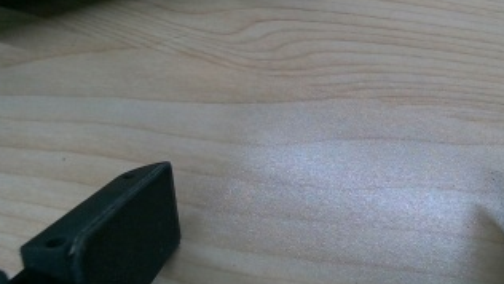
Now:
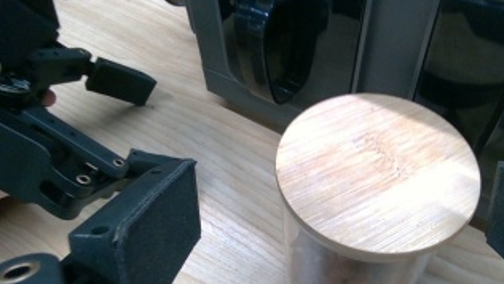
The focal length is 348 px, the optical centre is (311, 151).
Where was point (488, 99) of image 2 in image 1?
out of view
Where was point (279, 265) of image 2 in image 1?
out of view
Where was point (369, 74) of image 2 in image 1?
out of view
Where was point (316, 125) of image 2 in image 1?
out of view
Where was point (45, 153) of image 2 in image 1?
out of view
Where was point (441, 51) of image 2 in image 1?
out of view
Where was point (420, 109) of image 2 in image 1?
out of view
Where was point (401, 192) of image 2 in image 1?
out of view
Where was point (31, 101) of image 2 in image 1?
out of view
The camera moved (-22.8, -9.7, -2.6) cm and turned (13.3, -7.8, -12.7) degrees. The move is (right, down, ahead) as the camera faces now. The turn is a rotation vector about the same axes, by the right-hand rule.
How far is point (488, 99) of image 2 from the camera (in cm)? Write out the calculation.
Same point in image 1: out of view, so can't triangulate
Depth by eye ~ 13.1 cm
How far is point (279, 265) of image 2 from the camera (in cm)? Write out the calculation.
Same point in image 1: out of view, so can't triangulate
Depth by eye ~ 18.1 cm
